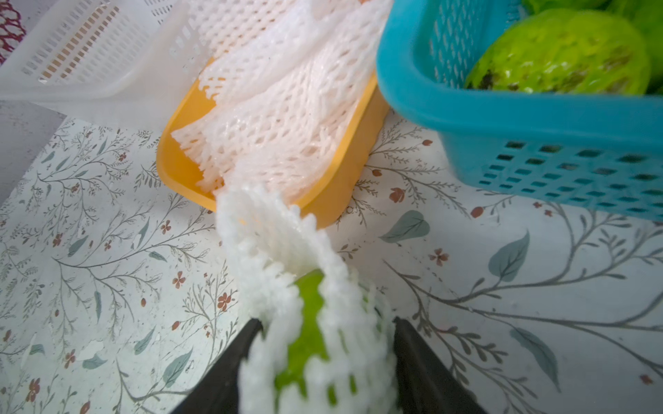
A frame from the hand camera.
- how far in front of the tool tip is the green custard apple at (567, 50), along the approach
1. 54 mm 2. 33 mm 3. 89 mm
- 1
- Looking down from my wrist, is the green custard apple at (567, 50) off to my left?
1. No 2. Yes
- 1
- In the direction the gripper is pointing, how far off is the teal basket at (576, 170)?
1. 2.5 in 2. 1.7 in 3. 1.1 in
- 3
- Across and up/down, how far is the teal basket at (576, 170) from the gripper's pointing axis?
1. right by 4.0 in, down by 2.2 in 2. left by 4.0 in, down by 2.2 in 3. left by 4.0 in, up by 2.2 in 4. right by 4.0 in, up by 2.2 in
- 4
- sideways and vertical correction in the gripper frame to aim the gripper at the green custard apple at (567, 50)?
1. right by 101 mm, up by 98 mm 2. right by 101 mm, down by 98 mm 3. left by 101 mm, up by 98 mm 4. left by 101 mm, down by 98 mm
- 1
